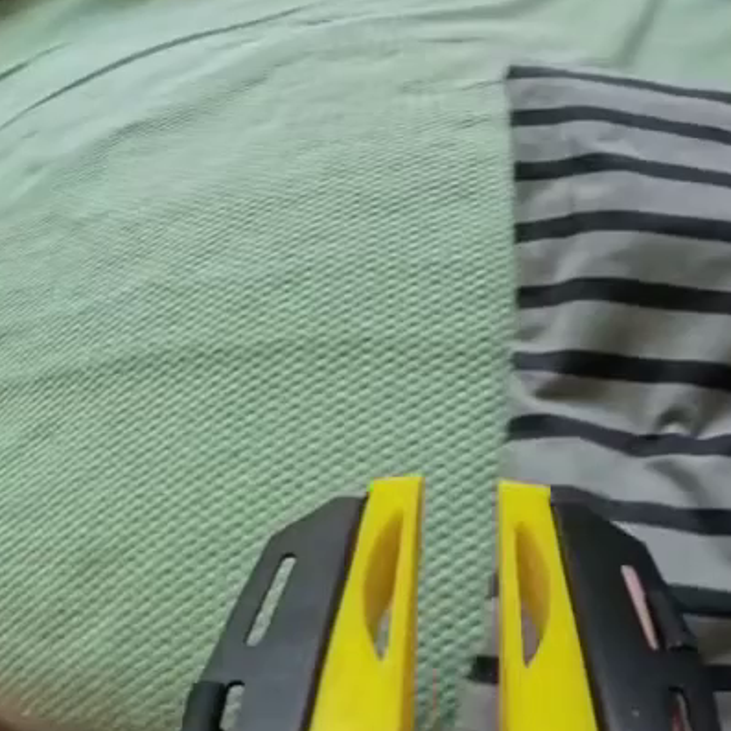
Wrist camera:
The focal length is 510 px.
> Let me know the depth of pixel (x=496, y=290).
30.1 cm
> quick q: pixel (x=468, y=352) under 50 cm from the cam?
Yes
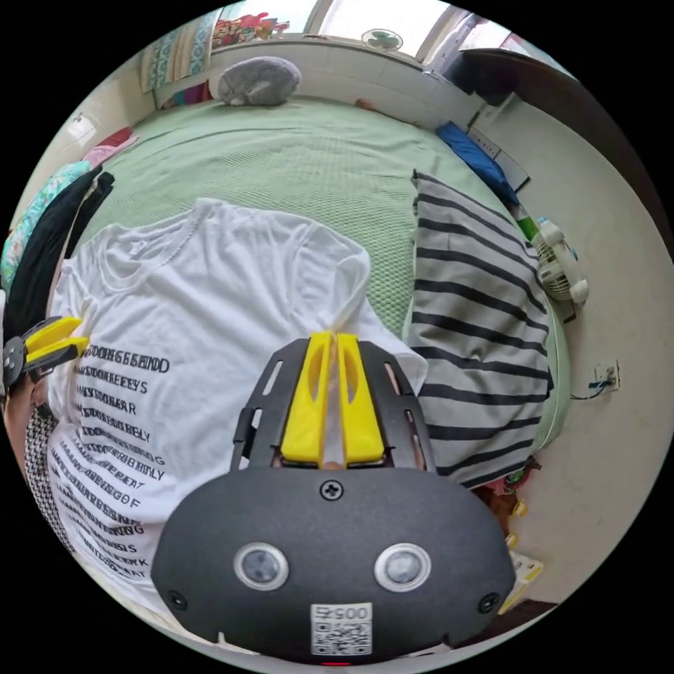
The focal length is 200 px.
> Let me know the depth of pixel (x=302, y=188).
25.1 cm
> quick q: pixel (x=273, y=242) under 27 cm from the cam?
Yes
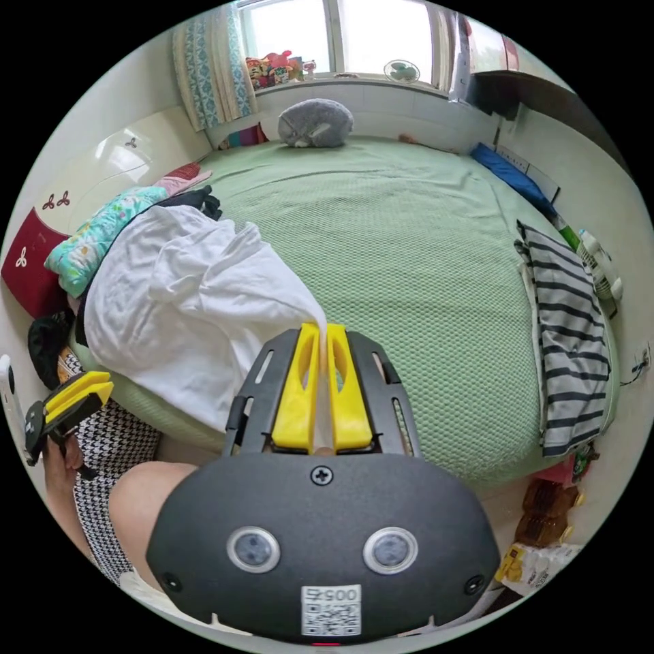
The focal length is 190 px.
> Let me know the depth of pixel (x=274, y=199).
41.3 cm
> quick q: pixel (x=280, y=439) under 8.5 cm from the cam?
Yes
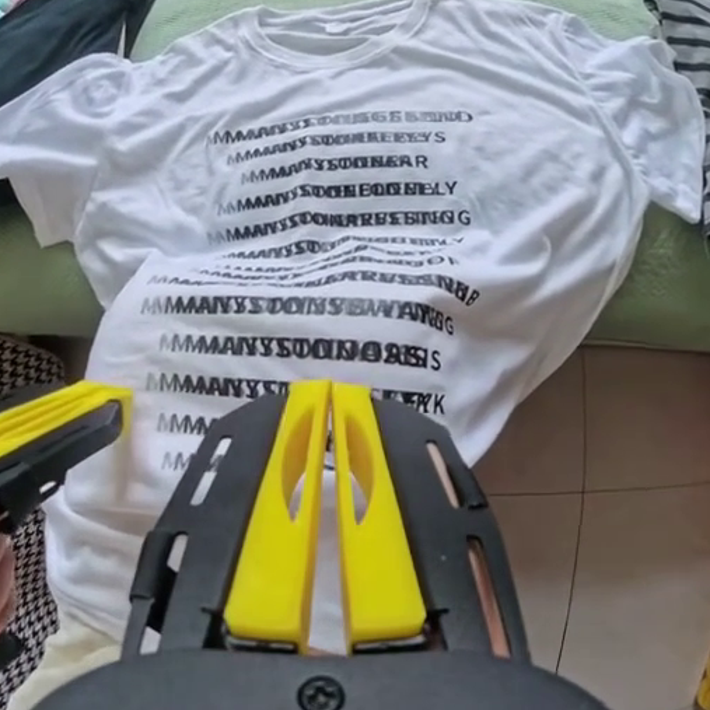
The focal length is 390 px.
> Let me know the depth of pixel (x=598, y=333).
36.5 cm
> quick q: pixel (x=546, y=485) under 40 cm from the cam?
No
